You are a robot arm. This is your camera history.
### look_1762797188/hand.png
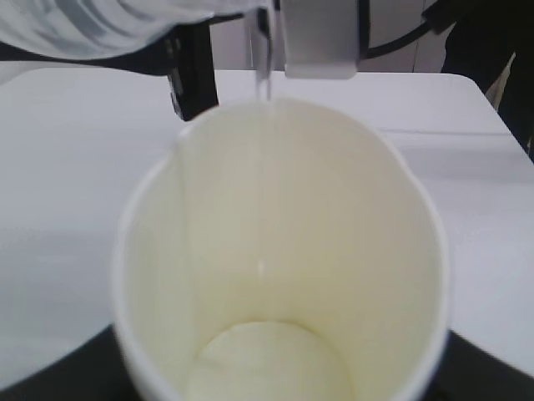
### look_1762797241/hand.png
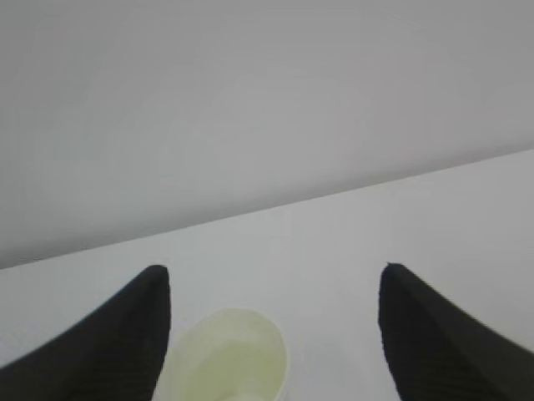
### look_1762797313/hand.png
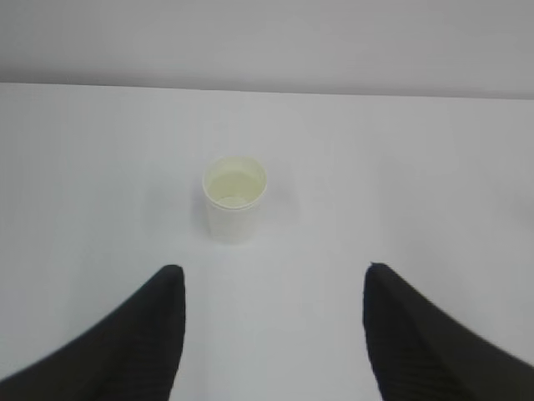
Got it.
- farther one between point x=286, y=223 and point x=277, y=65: point x=277, y=65
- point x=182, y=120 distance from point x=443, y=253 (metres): 0.39
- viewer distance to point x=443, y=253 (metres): 0.49
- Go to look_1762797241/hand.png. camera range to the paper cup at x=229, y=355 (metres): 0.25
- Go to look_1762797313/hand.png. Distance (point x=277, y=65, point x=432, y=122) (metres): 0.26
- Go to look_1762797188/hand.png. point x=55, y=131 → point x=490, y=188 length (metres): 0.40
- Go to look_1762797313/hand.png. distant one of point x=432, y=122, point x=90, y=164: point x=432, y=122
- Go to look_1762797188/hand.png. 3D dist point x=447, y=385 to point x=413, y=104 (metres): 0.41
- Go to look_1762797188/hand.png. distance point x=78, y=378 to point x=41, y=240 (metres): 0.24
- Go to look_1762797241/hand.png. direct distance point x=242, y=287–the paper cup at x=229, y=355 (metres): 0.13
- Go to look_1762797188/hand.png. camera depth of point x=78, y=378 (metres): 0.07
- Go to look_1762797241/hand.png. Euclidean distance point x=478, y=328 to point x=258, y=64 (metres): 0.37
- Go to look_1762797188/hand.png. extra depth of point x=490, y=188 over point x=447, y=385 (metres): 0.24
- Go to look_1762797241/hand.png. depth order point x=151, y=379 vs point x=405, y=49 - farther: point x=405, y=49
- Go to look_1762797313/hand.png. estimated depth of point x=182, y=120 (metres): 0.60
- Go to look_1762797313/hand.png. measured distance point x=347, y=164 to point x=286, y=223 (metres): 0.14
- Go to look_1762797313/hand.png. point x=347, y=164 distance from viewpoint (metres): 0.57
